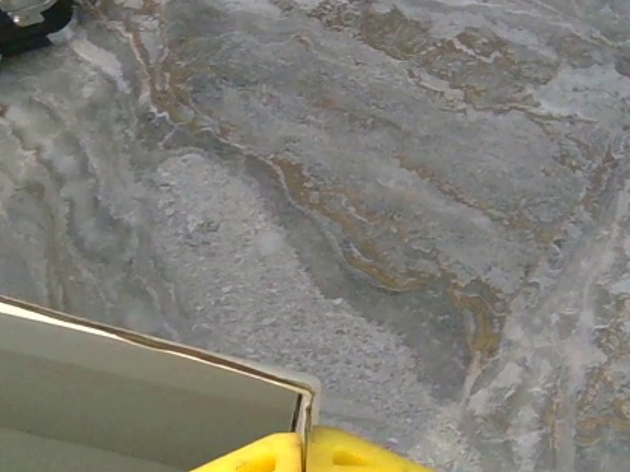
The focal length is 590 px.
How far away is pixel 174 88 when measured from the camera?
289mm

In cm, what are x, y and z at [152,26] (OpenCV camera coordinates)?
(-8.5, -10.9, 30.4)

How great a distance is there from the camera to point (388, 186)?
264 mm

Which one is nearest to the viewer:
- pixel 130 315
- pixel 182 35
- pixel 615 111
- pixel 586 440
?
pixel 586 440

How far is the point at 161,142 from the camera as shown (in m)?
0.277

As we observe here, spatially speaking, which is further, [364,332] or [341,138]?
[341,138]

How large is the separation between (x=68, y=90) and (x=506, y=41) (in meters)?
0.217

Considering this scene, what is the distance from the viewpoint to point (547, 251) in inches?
9.83

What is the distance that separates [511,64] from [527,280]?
10.8 centimetres

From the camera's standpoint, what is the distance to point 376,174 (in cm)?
26.7

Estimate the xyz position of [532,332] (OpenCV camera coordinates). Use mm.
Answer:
(86, 38, 238)

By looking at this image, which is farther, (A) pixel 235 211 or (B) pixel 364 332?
(A) pixel 235 211

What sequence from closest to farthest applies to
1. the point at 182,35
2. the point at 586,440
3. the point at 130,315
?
the point at 586,440, the point at 130,315, the point at 182,35

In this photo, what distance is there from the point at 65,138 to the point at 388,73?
0.159 m

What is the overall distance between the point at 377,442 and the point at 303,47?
188mm

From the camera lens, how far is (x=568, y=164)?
0.264 metres

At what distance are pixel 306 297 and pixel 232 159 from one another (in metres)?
0.075

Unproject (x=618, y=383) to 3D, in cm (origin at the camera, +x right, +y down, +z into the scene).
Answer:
(11.6, 5.7, 22.9)

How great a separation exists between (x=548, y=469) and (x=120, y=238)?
0.197m

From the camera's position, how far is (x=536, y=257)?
0.816 ft

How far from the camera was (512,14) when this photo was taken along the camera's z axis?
0.297 meters

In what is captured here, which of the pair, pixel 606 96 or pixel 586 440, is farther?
pixel 606 96

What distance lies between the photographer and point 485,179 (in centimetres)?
26.3
